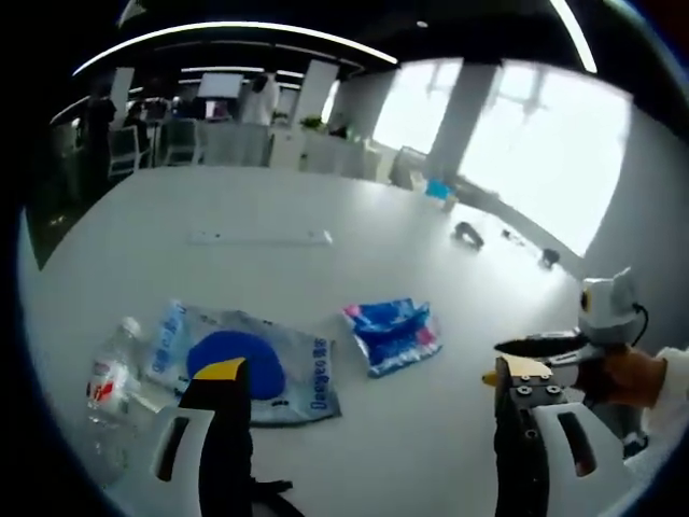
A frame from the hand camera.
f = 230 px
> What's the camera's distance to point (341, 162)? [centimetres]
145.6
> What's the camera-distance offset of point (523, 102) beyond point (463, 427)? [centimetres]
136.0
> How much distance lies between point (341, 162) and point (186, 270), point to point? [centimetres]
138.6
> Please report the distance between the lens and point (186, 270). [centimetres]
27.5
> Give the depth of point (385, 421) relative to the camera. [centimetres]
20.3
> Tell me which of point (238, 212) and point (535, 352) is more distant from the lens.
point (238, 212)
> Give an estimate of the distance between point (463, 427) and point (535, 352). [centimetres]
12.8
